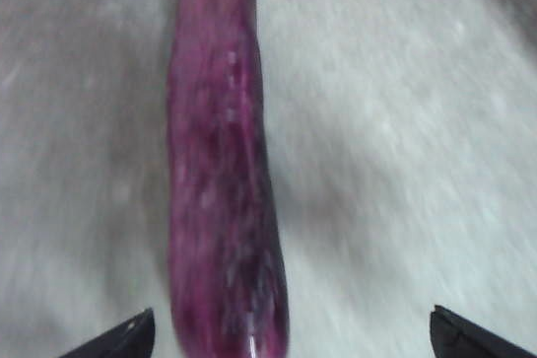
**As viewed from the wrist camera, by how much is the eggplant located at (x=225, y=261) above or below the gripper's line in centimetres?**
1.1 cm up

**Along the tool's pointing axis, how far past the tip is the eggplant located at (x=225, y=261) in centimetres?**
Approx. 2.0 cm

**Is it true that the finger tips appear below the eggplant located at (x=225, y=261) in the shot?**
Yes

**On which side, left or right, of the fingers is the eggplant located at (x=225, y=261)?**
Left

